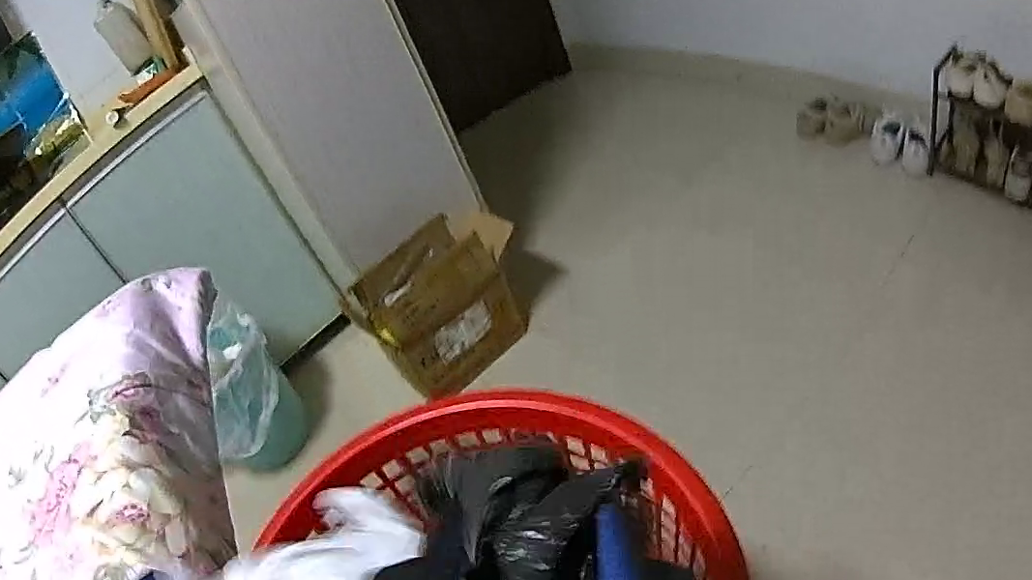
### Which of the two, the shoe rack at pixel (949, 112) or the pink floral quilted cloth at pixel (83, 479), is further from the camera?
The shoe rack.

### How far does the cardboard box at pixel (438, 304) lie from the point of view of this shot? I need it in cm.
109cm.

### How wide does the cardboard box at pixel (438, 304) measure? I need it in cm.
30cm.

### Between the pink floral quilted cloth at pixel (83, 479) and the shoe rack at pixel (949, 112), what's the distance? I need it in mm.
1673mm.

